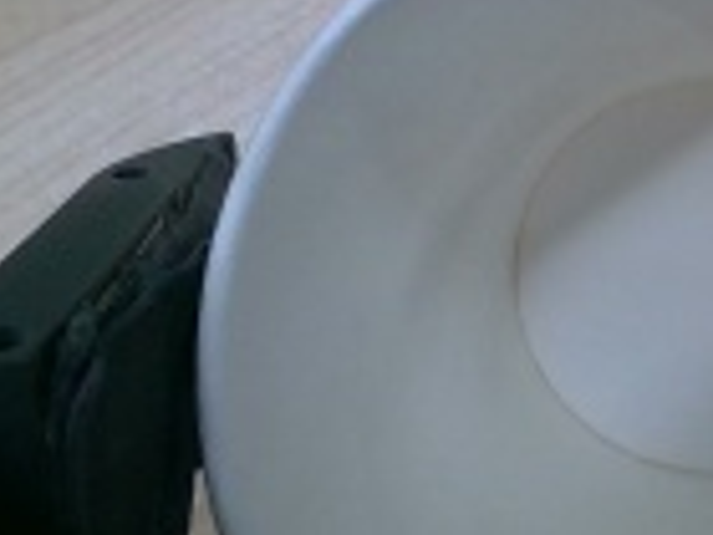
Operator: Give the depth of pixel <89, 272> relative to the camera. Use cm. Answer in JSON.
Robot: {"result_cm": 8}
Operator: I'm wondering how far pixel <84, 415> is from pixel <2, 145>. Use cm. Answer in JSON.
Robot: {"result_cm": 11}
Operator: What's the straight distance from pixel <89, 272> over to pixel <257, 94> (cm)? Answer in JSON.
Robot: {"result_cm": 9}
